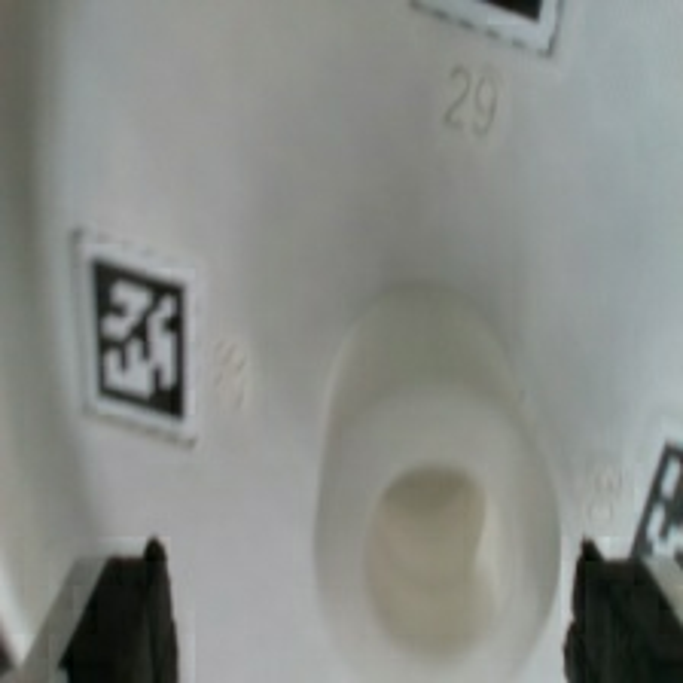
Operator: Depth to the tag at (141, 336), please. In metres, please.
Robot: 0.108 m
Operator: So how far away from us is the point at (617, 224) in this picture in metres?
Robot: 0.094 m
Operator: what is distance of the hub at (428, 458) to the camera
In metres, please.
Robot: 0.081 m
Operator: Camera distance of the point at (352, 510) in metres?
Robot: 0.084 m
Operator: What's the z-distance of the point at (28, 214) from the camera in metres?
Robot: 0.101 m
